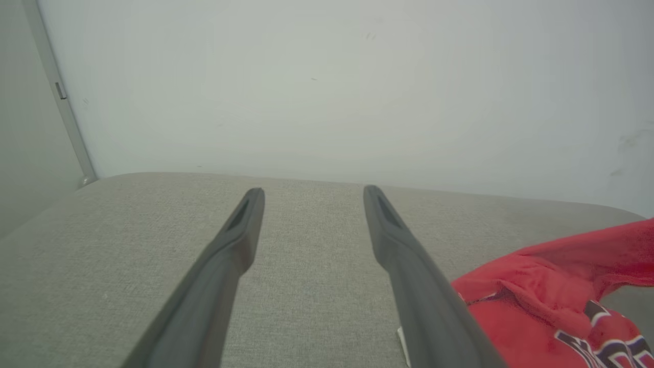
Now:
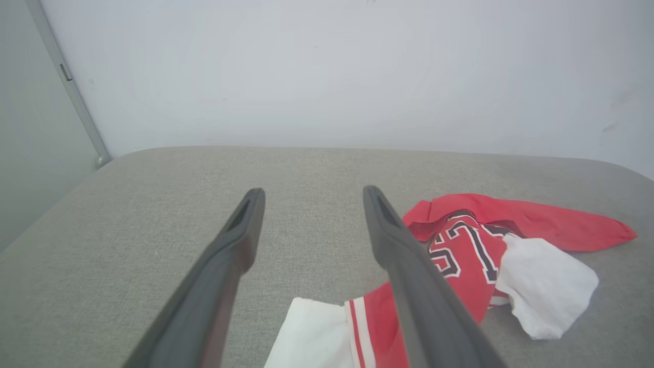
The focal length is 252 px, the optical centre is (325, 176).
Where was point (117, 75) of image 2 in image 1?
[112, 97]
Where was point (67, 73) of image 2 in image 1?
[61, 91]
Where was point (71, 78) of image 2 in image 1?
[66, 97]
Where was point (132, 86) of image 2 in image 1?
[126, 108]
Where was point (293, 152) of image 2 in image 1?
[282, 184]
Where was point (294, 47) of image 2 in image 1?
[292, 78]
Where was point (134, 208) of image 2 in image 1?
[96, 239]
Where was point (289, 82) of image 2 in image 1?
[286, 112]
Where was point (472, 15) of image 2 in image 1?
[473, 54]
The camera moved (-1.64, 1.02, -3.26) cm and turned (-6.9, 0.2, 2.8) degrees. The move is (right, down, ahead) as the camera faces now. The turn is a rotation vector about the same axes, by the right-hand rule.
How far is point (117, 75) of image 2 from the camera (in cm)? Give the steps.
Match in image 1: (112, 97)
Lens distortion: too large to triangulate
Depth by eye ≈ 55.7 cm
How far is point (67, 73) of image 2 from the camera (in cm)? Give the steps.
Match in image 1: (61, 91)
Lens distortion: too large to triangulate
Depth by eye ≈ 53.2 cm
